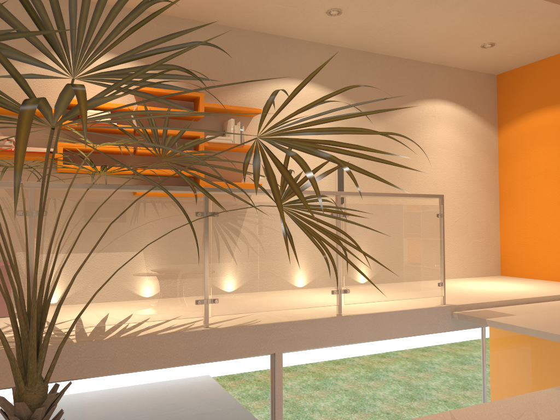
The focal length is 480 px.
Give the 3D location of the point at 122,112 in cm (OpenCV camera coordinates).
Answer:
(-36, -22, 110)

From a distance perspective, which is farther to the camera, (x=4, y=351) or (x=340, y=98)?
(x=340, y=98)

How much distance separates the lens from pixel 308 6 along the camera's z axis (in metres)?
4.31

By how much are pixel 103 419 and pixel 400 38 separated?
4393mm

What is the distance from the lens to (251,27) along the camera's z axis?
4.76 meters

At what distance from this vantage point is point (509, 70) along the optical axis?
612 centimetres

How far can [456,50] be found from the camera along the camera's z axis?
5423mm

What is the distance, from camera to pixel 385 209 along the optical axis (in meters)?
3.71

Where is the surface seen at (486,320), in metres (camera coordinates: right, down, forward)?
(1.53, 0.82, 3.59)

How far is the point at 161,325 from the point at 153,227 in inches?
27.4

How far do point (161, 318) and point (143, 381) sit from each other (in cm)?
38

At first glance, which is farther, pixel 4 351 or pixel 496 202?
pixel 496 202

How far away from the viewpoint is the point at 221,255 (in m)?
3.13

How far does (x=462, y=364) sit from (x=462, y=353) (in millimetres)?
93

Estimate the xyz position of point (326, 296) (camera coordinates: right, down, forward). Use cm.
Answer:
(33, 61, 346)

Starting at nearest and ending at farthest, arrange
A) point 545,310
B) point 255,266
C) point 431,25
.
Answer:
point 255,266
point 545,310
point 431,25

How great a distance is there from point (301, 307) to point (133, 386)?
1190 mm

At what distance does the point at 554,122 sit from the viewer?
5.58 m

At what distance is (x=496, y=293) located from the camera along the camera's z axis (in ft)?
15.1

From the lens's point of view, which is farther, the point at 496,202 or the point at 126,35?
the point at 496,202

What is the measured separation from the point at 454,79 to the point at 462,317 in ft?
11.1

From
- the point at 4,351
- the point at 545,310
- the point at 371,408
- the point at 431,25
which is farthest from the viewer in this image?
the point at 431,25

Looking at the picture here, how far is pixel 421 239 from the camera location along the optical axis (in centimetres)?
385
